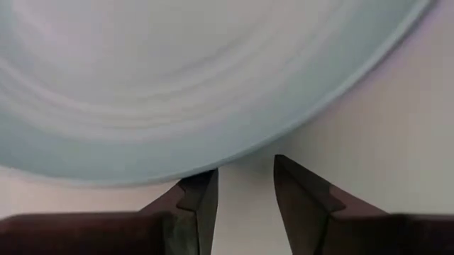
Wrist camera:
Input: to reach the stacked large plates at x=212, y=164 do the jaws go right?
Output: no
